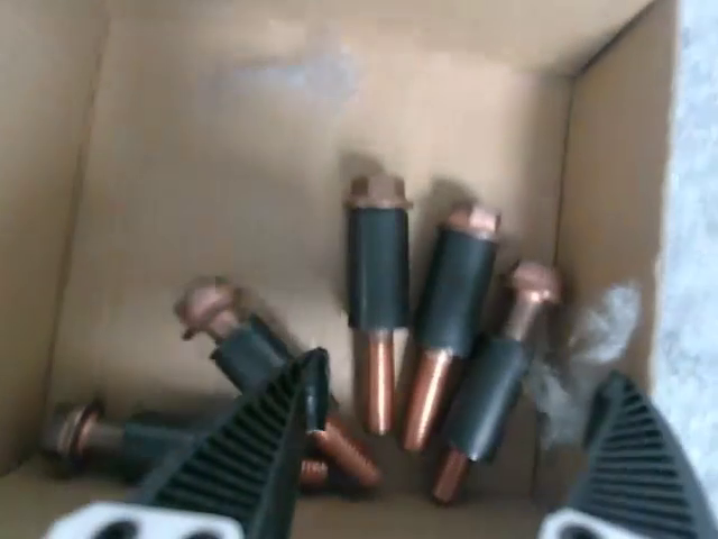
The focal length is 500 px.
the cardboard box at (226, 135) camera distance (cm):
15.3
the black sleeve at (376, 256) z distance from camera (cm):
14.3
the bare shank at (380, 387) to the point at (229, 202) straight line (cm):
7.1
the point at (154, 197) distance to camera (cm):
15.0
